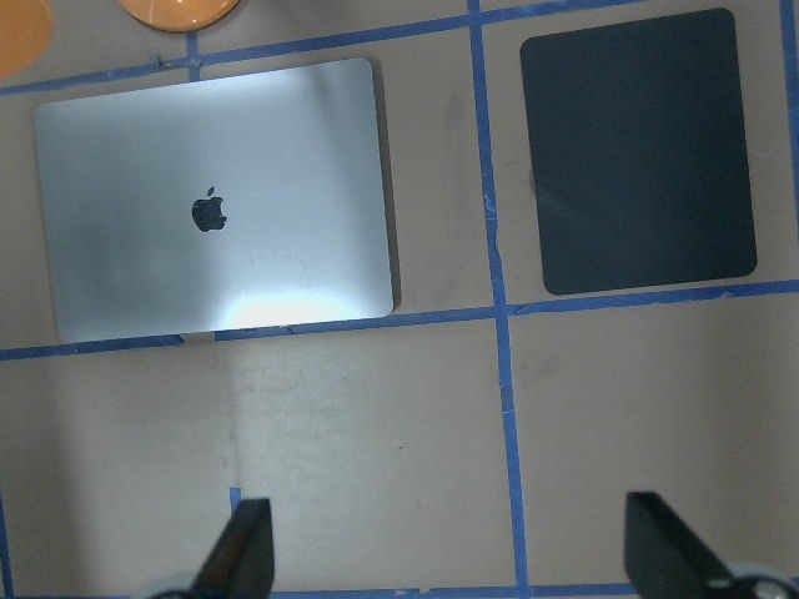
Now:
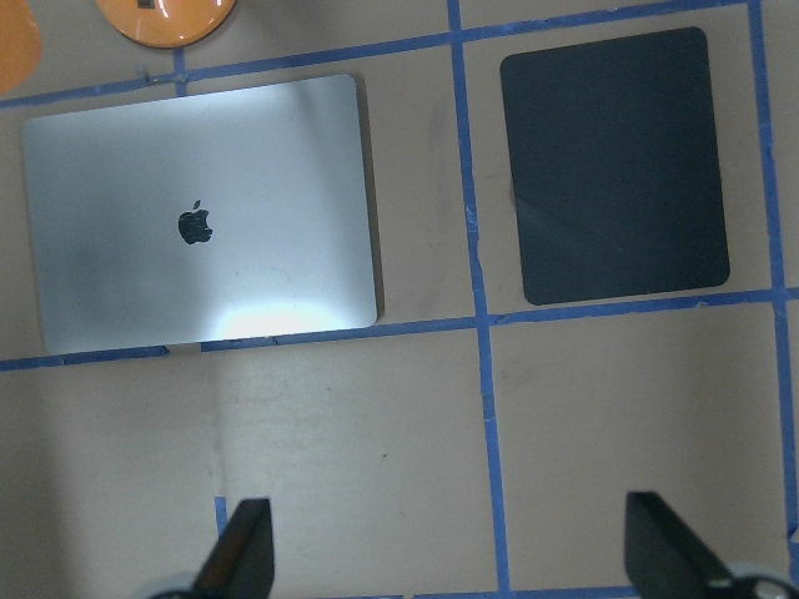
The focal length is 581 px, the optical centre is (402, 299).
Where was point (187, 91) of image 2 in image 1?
[200, 76]
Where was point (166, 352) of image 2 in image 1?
[180, 341]
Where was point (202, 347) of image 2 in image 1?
[216, 336]
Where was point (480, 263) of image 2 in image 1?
[498, 252]
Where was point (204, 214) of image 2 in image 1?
[218, 200]
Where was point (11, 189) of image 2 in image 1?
[24, 176]
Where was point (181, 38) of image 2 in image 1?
[194, 21]
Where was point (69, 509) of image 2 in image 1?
[83, 499]
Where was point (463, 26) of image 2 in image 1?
[482, 8]
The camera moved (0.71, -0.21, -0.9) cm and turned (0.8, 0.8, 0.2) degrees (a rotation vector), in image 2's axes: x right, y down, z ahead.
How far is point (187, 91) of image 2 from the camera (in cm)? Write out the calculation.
In image 1: (200, 76)
Lens distortion: small
Without the rotation = (200, 76) rotated by (-0.8, -0.8, -0.2) degrees = (191, 85)
Shift in y = 85 - 91 = -6 px, too small to triangulate
Depth by eye ≈ 51.2 cm
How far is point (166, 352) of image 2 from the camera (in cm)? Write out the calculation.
In image 1: (180, 341)
Lens distortion: small
Without the rotation = (180, 341) rotated by (-0.8, -0.8, -0.2) degrees = (171, 350)
Shift in x = 171 - 166 = 5 px, too small to triangulate
Depth by eye ≈ 52.5 cm
